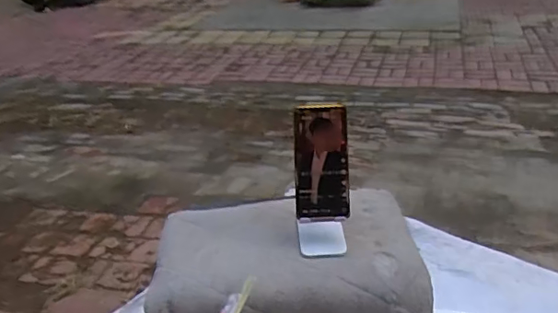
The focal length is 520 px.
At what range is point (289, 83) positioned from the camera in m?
2.866

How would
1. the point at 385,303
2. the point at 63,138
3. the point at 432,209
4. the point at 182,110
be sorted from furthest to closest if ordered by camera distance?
the point at 182,110, the point at 63,138, the point at 432,209, the point at 385,303

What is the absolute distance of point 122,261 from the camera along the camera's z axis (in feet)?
4.607

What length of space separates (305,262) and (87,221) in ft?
3.400

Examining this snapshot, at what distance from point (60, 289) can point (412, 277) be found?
39.52 inches

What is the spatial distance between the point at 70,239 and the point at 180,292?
0.911 m

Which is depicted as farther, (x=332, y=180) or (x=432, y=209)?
(x=432, y=209)

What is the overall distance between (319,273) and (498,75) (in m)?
2.372

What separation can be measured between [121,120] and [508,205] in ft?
5.476

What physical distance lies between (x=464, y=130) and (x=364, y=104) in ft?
2.059

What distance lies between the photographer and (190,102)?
2.549 metres

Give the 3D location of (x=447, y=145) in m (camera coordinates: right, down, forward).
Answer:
(0.653, -0.041, 2.013)

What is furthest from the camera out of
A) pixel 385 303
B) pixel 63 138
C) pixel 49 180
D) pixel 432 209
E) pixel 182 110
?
pixel 182 110

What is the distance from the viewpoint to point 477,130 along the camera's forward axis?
84.22 inches

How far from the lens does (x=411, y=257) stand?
2.272 feet

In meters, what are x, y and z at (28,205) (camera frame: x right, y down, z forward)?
(-0.774, 0.152, 1.608)

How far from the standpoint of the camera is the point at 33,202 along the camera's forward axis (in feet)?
5.324

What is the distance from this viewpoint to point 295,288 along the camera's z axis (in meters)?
0.689

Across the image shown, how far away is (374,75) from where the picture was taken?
9.555 ft

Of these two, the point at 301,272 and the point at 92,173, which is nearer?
the point at 301,272

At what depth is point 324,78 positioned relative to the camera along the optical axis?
2.894 m

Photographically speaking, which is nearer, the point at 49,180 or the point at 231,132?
the point at 49,180

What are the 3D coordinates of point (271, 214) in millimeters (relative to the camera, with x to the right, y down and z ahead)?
(-11, 86, 764)
